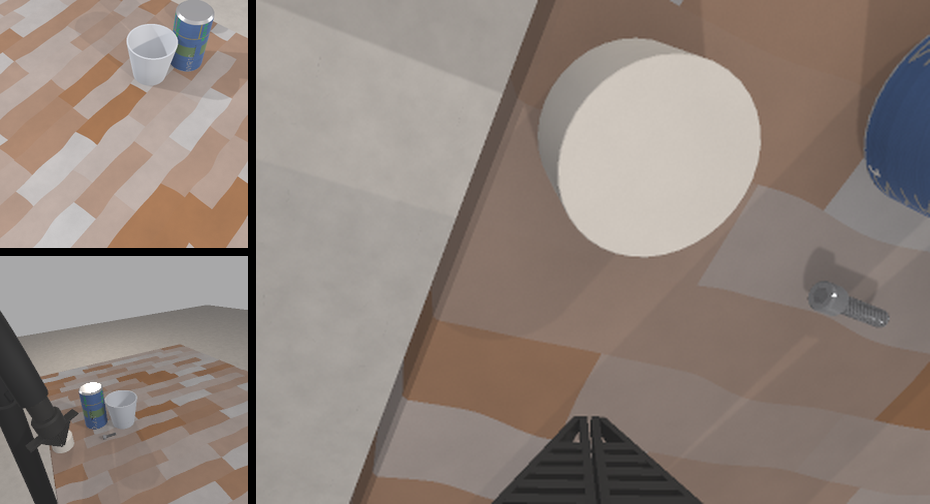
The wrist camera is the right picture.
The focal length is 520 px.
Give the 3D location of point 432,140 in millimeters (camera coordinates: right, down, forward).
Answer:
(-241, -166, 763)

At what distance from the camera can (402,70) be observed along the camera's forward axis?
70.5cm

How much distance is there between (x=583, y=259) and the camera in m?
0.185

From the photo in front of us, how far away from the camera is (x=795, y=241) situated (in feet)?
0.677

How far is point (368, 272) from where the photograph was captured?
837mm

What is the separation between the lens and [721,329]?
0.219 meters

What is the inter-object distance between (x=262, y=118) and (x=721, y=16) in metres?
0.734

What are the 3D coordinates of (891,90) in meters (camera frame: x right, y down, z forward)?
(0.094, -0.051, 0.175)

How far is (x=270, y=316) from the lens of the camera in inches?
32.62

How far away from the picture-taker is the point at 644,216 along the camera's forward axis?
147 mm

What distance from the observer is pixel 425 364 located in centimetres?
19.0

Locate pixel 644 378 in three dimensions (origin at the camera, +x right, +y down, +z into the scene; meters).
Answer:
(0.021, 0.052, 0.222)

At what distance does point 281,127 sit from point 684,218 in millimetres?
735

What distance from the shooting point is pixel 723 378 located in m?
0.234
